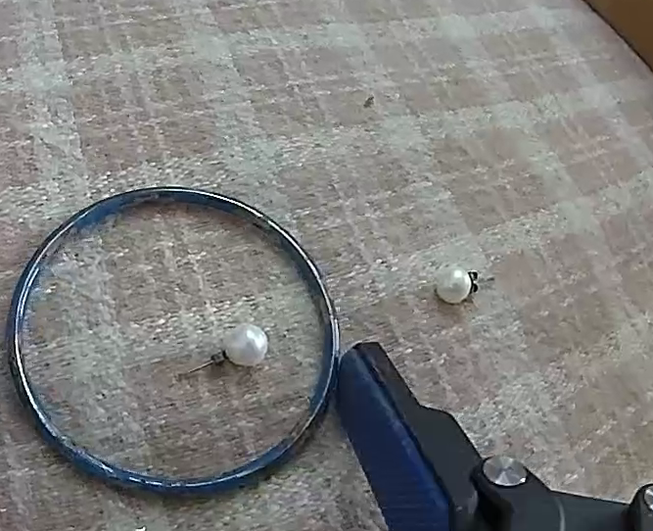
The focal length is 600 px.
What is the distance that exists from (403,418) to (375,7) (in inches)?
5.80

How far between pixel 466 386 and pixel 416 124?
7.6 cm

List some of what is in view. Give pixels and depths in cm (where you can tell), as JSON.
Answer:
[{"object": "pearl stud earring", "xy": [247, 345], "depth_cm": 12.1}, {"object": "blue bangle", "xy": [173, 338]}]

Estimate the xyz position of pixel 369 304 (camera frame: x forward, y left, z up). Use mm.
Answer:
(139, -10, -9)

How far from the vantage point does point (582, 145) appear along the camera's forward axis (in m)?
0.189

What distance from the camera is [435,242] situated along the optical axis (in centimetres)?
15.2

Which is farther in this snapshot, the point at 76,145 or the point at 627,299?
the point at 627,299

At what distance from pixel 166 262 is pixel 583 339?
0.358 ft

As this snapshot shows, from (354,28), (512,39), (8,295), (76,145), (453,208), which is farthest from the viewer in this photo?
(512,39)

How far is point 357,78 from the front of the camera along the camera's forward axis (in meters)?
0.174

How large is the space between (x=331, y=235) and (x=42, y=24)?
104 mm

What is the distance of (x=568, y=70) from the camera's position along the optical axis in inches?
8.23

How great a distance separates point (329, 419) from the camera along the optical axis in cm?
12.4

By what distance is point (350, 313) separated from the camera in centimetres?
13.7

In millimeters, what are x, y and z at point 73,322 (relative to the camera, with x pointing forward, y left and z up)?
(117, 52, -13)

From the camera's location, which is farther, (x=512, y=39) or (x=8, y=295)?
(x=512, y=39)

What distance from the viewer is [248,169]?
0.147 meters

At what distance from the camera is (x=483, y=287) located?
0.150m
